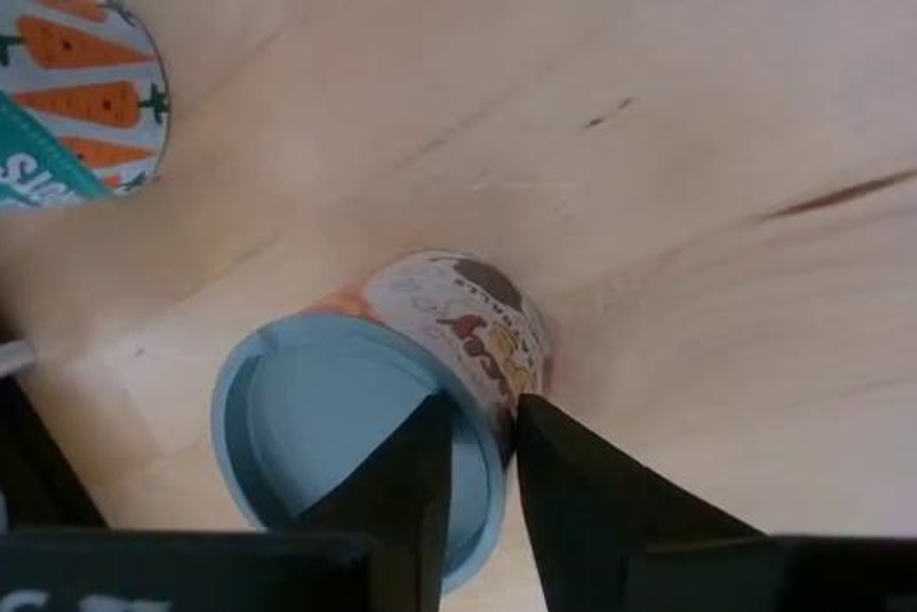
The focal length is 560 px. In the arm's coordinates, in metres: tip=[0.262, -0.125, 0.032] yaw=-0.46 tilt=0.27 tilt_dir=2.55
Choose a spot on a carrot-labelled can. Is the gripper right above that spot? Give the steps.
Carrot-labelled can: at (59, 96)
Where the gripper would land: (479, 416)
Gap right in the image ≈ -0.111 m
Gap up in the image ≈ 0.062 m
Image right, in the arm's axes = (cos(yaw), sin(yaw)) = (cos(-0.46), sin(-0.46)) = (0.896, -0.444)
Image up, in the arm's axes = (-sin(yaw), cos(yaw)) = (0.444, 0.896)
Move = gap right × image right + gap up × image up = -0.111 × (0.896, -0.444) + 0.062 × (0.444, 0.896) = (-0.072, 0.105) m
Goal = tip + move = (0.262, -0.125) + (-0.072, 0.105) = (0.190, -0.020) m
Distance to move = √((-0.072)² + 0.105²) = 0.127 m
Lined up (within 0.02 m)? 0.127 ≥ 0.02, so no
